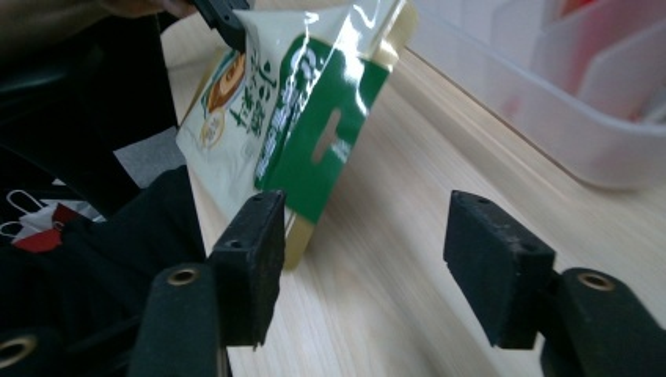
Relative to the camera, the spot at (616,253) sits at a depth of 0.141m.
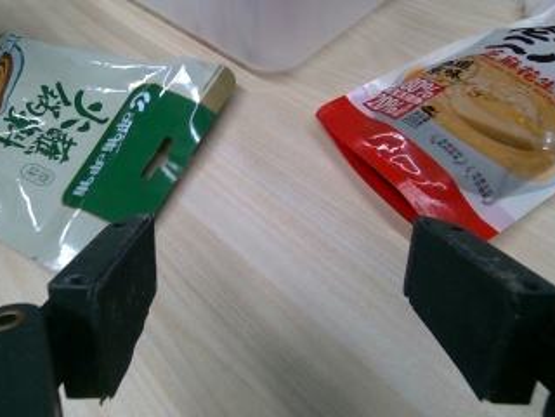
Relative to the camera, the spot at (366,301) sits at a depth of 0.143m.
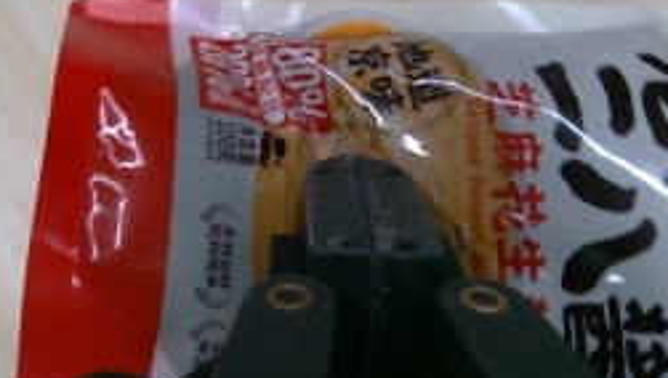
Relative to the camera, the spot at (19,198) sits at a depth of 0.114m.
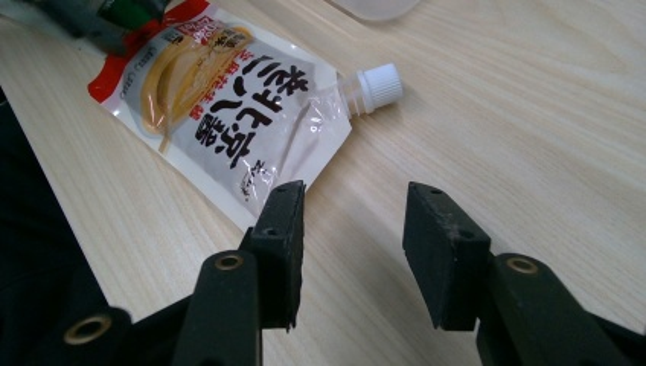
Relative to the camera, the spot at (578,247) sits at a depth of 0.121m.
